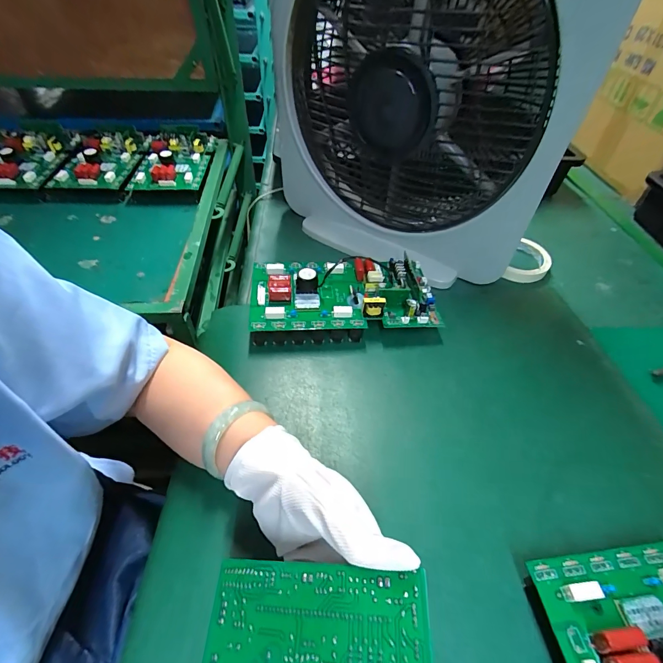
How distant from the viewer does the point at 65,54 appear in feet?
2.022

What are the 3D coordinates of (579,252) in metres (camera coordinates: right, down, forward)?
(0.401, -0.128, 0.584)

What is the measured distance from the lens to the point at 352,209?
545mm

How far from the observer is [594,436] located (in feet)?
1.238

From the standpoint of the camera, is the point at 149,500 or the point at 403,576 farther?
the point at 149,500

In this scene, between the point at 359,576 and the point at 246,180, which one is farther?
the point at 246,180

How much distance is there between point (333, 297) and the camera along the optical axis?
1.484 feet

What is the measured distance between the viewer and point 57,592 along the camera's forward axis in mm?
265

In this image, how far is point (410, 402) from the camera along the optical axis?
39.2 centimetres

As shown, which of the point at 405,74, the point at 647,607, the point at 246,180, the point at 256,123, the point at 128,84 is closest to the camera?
the point at 647,607

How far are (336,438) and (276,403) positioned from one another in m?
0.073

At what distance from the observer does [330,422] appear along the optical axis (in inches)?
14.70

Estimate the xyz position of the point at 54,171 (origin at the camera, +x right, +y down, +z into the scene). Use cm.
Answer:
(-48.6, -28.1, 63.3)

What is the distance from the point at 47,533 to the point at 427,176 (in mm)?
493

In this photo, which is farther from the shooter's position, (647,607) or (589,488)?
(589,488)

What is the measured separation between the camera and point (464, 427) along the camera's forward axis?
0.375 metres

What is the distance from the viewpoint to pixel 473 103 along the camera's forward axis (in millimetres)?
372

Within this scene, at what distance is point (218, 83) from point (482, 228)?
587 millimetres

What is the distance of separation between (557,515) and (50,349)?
1.394ft

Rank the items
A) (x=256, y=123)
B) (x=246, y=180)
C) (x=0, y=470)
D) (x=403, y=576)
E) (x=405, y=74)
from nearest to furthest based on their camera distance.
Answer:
(x=403, y=576), (x=0, y=470), (x=405, y=74), (x=246, y=180), (x=256, y=123)

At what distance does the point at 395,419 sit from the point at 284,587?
20.4 cm

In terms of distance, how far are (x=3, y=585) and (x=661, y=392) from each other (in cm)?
61.8

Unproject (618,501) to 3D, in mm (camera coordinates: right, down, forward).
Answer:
(265, 157, 332)
